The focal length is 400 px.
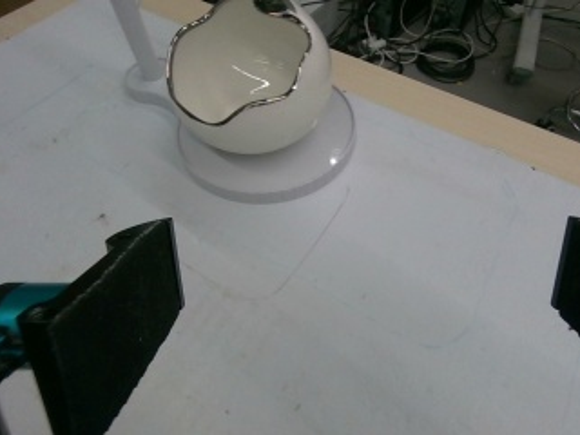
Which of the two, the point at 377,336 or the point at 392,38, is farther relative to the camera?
the point at 392,38

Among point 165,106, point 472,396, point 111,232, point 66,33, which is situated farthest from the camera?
point 66,33

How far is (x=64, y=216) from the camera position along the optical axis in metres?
0.35

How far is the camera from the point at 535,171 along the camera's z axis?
13.38 inches

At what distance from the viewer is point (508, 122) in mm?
402

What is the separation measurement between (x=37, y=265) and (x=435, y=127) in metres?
0.37

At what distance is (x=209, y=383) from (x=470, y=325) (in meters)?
0.18

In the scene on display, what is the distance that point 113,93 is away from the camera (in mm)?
435

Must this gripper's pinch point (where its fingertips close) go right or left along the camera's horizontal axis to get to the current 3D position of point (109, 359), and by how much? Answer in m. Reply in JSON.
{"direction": "left", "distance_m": 0.049}

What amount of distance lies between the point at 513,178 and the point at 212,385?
0.980 feet

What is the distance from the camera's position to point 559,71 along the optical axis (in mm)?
1419

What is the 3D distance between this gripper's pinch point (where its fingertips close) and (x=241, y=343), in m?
0.19

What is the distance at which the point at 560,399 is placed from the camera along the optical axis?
9.42 inches

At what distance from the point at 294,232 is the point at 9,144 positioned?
0.30 meters

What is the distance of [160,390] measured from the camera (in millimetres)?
264

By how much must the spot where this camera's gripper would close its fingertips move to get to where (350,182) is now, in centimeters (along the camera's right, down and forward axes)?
(3.6, -3.8, 23.7)

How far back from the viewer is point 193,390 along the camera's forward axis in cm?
26.2

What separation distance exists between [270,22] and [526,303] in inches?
11.68

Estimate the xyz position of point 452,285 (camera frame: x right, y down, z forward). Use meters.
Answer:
(0.122, 0.051, 0.287)

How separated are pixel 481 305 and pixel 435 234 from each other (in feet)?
0.21

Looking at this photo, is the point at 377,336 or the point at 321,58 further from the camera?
the point at 321,58

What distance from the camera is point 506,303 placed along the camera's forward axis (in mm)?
276

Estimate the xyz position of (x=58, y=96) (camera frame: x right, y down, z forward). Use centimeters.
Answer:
(-24.3, -12.8, 43.6)

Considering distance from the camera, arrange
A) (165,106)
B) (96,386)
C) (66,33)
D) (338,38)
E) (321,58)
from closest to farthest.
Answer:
(96,386), (321,58), (165,106), (66,33), (338,38)

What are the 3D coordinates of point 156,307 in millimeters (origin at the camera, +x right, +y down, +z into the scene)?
(-27, 19, 85)

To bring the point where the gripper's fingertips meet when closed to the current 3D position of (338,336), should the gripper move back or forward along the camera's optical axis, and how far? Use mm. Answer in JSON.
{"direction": "forward", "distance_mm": 163}

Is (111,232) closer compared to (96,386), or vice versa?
(96,386)
